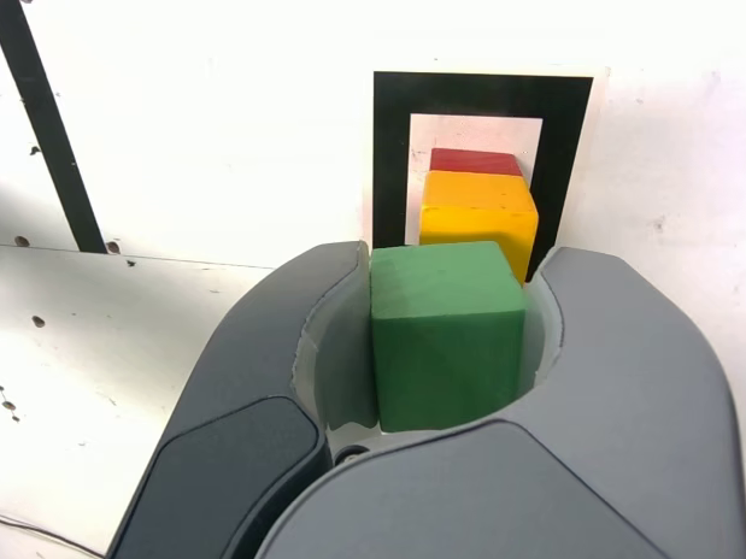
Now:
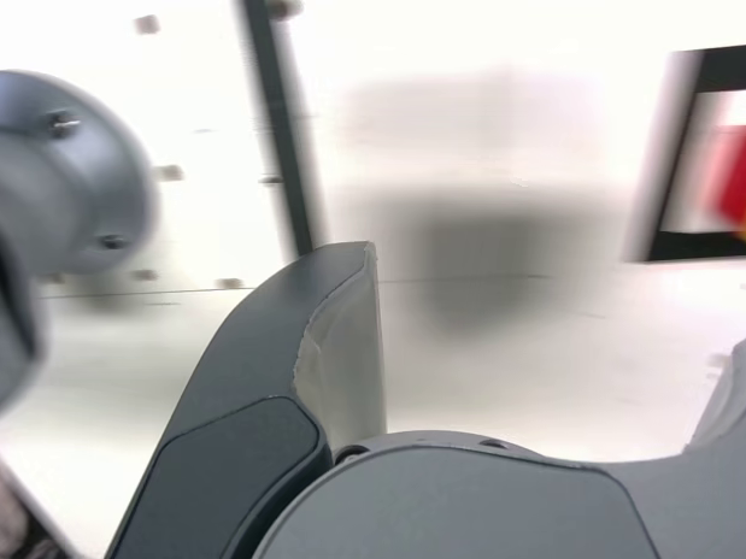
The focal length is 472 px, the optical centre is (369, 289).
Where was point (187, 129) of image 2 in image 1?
out of view
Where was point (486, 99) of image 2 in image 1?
[200, 96]
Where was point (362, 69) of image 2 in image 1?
[89, 56]
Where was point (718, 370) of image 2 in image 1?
hidden
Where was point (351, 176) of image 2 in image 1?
[99, 155]
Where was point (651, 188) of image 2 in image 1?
[366, 198]
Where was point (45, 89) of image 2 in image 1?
out of view
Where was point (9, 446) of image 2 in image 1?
out of view
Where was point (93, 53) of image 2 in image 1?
out of view
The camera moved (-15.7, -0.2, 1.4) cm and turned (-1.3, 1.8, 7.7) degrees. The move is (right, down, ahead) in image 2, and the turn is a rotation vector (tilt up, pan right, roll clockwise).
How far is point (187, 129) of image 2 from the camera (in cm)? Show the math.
In image 1: out of view, so can't triangulate
Estimated depth: about 22.7 cm
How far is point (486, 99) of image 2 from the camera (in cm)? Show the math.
In image 1: (200, 96)
Lens distortion: small
Corrected for the turn = (200, 96) rotated by (1.3, -1.8, -7.7) degrees = (156, 107)
Shift in x = 156 - 486 = -330 px
Pixels from centre = 156 - 369 = -213 px
Depth = (focal length * move right - pixels from centre * move ahead) / shift = (472 * (-15.7) - (-213) * 1.4) / (-330) = (-7410.4 - (-298.2)) / (-330) = -7112.2 / (-330) = 21.6 cm
